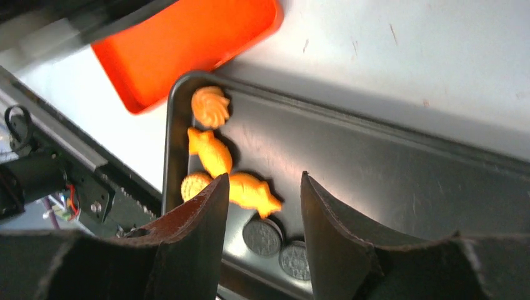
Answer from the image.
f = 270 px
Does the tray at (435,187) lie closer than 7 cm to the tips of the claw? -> no
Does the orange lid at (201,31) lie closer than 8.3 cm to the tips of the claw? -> no
